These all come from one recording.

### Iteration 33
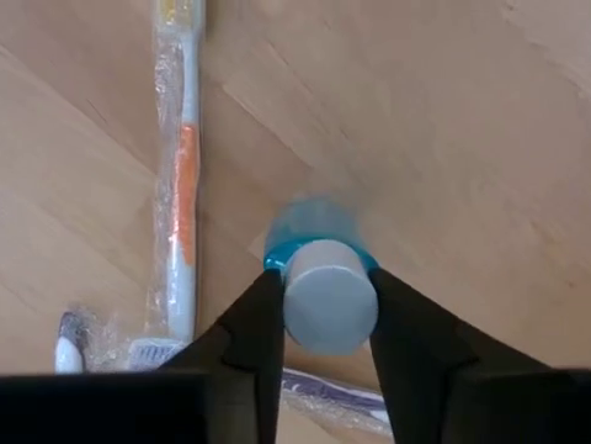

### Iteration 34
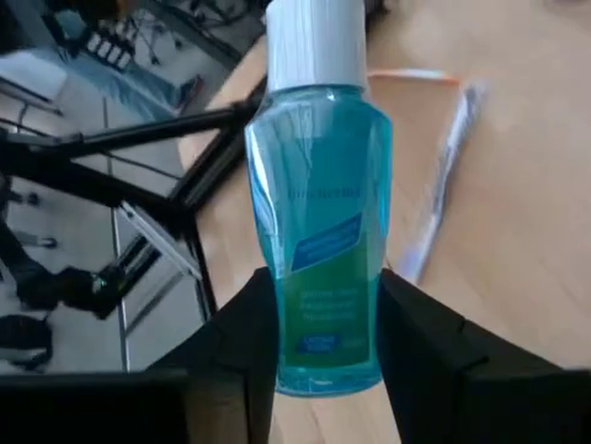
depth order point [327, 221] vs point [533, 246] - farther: point [533, 246]
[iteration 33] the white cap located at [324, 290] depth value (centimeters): 8.8
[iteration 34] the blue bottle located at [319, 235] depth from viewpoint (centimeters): 8.9
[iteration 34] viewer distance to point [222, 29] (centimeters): 201.2
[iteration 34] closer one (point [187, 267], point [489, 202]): point [489, 202]
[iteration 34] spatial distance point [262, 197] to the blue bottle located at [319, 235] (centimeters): 1.6
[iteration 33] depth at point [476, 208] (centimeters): 17.1
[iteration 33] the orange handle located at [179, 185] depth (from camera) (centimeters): 17.4
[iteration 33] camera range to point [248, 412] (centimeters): 5.5
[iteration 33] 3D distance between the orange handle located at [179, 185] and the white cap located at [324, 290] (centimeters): 10.7
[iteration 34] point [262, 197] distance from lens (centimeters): 9.3
